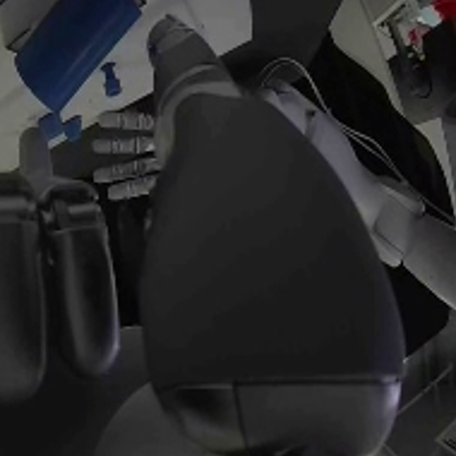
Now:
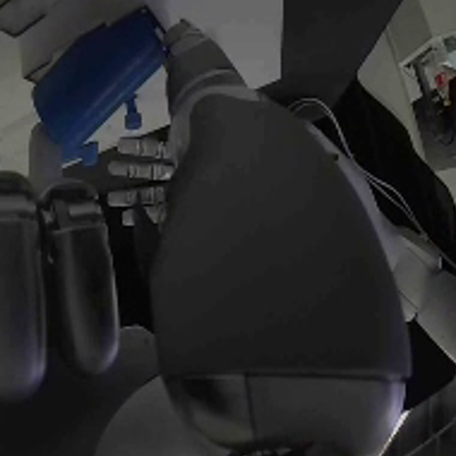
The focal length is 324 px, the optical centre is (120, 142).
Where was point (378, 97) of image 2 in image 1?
[352, 55]
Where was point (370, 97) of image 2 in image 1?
[344, 55]
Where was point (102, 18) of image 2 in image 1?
out of view
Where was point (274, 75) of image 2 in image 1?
[246, 36]
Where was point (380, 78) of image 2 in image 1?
[353, 36]
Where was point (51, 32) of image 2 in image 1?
out of view
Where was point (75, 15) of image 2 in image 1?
out of view
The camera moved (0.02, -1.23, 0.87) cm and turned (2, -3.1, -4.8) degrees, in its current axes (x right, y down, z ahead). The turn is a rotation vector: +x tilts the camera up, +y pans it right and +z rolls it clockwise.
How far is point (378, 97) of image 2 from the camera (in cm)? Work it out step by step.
In image 1: (352, 55)
Lens distortion: too large to triangulate
Depth by eye ≈ 117.5 cm
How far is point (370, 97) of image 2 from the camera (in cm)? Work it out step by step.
In image 1: (344, 55)
Lens distortion: too large to triangulate
Depth by eye ≈ 119.6 cm
